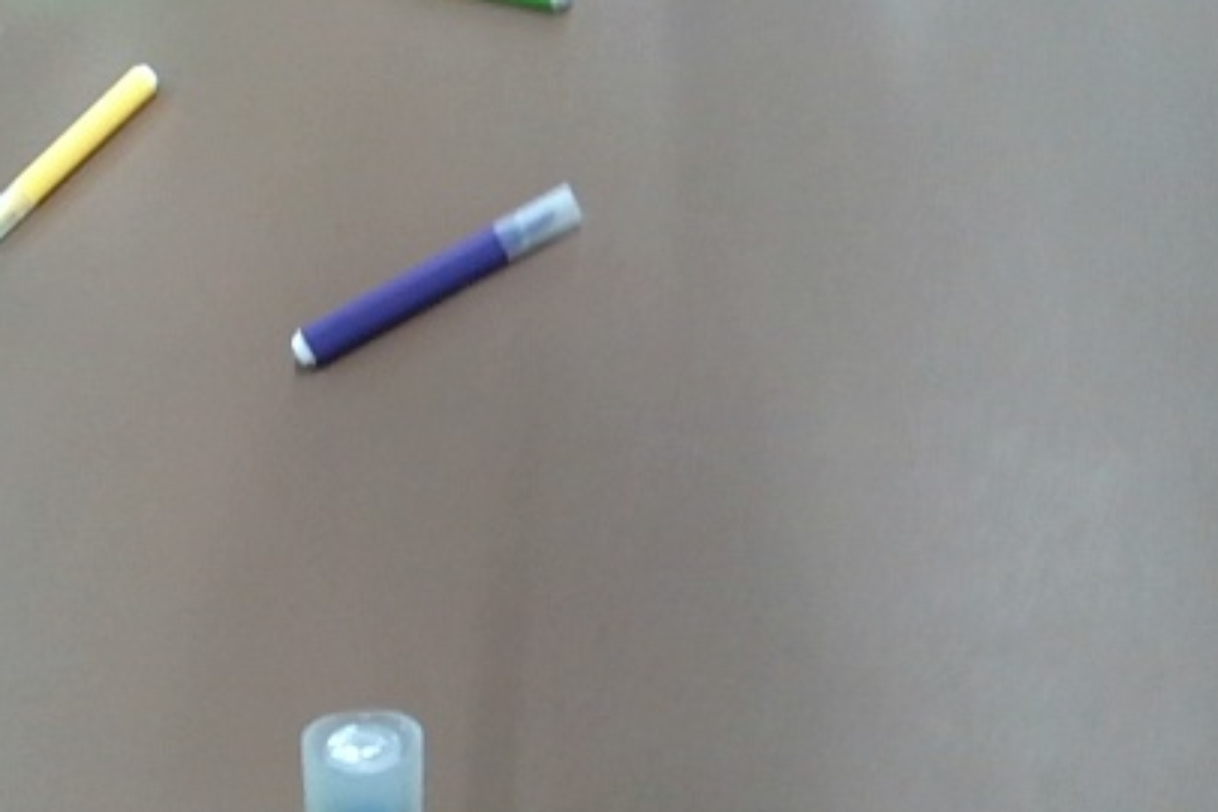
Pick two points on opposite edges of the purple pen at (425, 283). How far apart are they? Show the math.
Physical size: about 13.3 cm
Endpoints: (296, 354), (576, 202)
Apparent size = sqrt((576 - 296)^2 + (354 - 202)^2) = 319 px
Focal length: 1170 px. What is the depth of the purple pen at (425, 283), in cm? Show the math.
Depth = focal length * physical size / apparent size = 1170 * 13.3 / 319 = 48.8 cm
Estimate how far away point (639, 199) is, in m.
0.485
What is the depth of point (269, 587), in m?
0.440
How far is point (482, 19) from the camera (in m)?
0.582
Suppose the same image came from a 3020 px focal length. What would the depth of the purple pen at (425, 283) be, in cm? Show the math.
Depth = focal length * physical size / apparent size = 3020 * 13.3 / 319 = 125.9 cm
